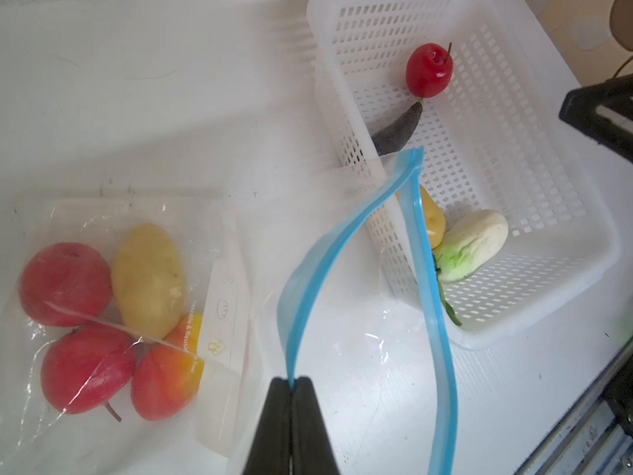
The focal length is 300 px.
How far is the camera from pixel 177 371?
0.23 metres

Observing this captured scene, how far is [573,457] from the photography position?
38.7 centimetres

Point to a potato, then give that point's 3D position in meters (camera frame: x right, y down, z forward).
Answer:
(148, 277), at (-0.136, 0.030, 0.230)

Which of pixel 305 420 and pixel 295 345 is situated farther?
pixel 295 345

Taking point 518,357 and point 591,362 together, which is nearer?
point 518,357

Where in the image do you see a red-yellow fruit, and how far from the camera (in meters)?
(165,379), 0.224 meters

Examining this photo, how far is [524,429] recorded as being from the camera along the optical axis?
0.38 m

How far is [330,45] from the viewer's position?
281mm

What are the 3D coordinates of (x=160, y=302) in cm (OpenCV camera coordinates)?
(-12.7, 4.9, 23.2)

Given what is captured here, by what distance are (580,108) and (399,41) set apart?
27.9 cm

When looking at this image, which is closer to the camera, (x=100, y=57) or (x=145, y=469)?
(x=145, y=469)

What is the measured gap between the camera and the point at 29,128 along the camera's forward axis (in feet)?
0.88

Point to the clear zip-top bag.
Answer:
[125, 320]

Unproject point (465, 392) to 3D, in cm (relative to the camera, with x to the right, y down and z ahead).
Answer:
(16.8, 16.4, 36.1)

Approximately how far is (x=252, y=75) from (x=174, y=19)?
115 mm

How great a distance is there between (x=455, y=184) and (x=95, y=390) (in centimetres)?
44.8

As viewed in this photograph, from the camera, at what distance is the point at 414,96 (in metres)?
0.44

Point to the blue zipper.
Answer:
(310, 281)

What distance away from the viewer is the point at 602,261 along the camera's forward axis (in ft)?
1.07

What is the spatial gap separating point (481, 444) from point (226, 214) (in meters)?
0.37

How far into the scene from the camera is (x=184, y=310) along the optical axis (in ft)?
0.82
